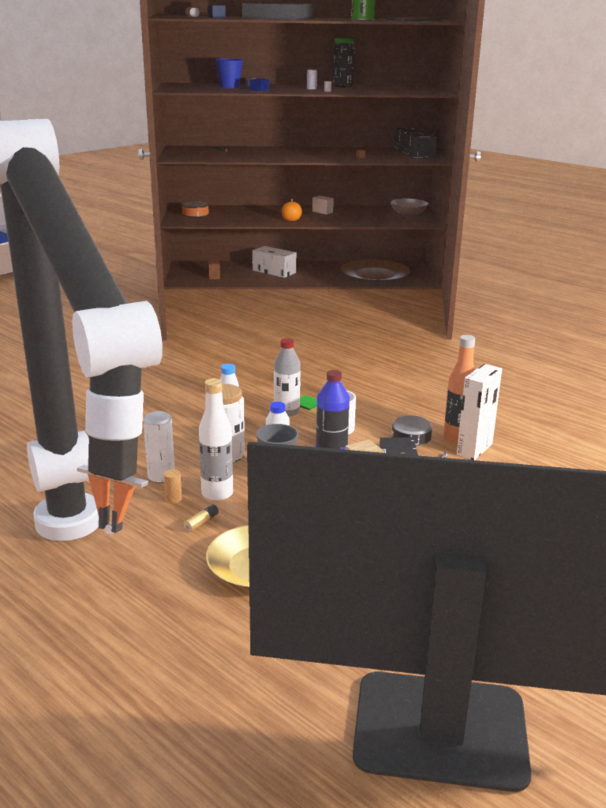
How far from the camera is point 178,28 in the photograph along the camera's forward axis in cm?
264.2

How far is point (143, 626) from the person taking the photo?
4.212ft

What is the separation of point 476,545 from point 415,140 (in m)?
1.913

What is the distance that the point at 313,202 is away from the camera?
2810mm

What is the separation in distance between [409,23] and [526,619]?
1.919 metres

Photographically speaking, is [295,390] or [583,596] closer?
[583,596]

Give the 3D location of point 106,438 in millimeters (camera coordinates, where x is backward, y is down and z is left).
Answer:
(-1122, 45, 258)

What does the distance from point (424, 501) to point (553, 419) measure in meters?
1.057

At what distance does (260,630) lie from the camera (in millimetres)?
1079

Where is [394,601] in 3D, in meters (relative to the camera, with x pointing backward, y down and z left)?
(-1.029, 0.239, -0.111)

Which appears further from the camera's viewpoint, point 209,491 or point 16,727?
point 209,491

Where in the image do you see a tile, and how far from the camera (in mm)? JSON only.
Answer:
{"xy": [308, 402], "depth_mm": 1969}

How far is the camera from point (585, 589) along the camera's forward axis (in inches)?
38.66

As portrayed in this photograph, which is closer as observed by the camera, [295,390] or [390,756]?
[390,756]

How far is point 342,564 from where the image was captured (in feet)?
3.333

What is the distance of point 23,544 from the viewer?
1.466 m

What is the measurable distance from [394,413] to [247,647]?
82.4cm

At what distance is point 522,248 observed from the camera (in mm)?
3198
